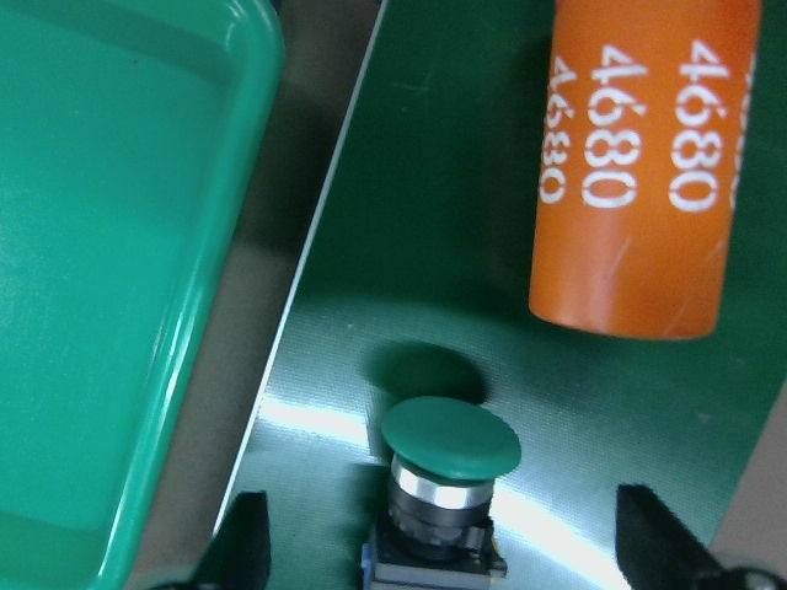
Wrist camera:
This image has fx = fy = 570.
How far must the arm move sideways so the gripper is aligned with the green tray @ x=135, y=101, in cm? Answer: Left 11.0 cm
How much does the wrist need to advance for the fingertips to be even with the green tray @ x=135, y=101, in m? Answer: 0.069 m
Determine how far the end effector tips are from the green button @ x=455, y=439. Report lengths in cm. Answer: 2.3 cm
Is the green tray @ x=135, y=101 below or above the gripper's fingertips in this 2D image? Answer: Above
